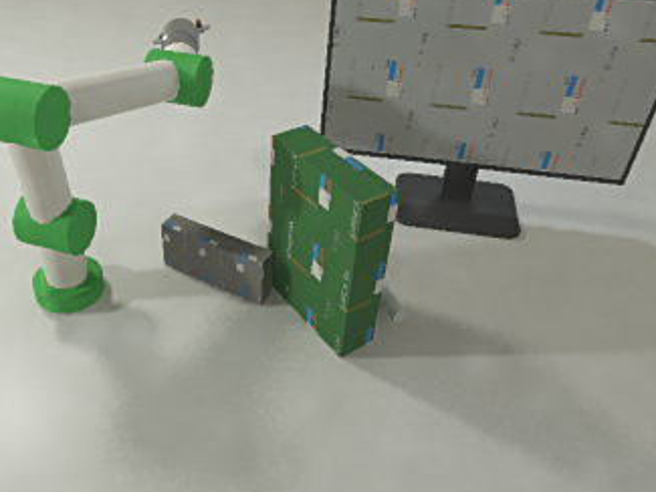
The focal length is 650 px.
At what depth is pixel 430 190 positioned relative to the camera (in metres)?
1.29

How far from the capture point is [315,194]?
85.8cm

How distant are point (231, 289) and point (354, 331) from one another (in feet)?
0.71

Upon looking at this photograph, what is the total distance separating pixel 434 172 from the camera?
4.476 ft

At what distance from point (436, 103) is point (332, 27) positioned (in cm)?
22.4

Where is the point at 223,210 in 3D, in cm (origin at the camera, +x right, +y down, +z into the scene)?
(-19.7, -6.6, 120.6)

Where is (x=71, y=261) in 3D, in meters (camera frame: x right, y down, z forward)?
(-0.385, 0.024, 0.936)

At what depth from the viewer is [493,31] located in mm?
1058

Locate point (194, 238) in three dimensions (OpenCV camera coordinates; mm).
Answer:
(-208, -11, 1001)

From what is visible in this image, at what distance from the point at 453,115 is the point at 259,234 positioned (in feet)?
1.29

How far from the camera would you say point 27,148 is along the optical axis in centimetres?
78.2

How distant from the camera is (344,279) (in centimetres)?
87.6

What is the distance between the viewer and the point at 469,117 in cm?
115.5

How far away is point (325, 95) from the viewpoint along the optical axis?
1154 mm

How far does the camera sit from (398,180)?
4.308ft
